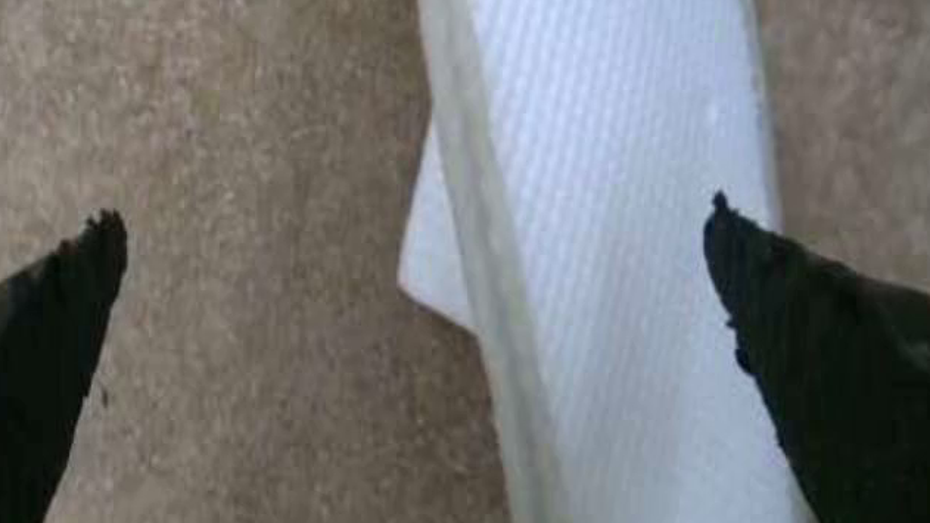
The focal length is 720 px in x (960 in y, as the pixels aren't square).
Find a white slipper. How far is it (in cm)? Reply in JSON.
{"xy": [584, 2], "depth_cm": 16.2}
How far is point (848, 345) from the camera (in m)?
0.093
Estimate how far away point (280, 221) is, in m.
0.194
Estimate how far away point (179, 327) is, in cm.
19.0
